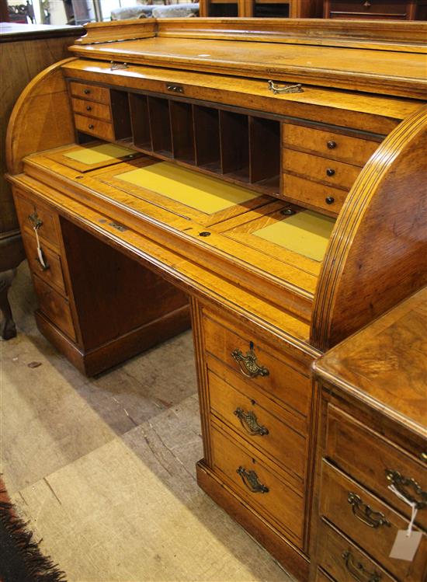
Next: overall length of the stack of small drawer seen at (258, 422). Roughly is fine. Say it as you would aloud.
Two feet
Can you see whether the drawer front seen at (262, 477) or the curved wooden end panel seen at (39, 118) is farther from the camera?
The curved wooden end panel
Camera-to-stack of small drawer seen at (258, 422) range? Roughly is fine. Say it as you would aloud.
Seven feet
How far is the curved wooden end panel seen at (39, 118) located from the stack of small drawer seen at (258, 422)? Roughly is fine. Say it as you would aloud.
Four feet
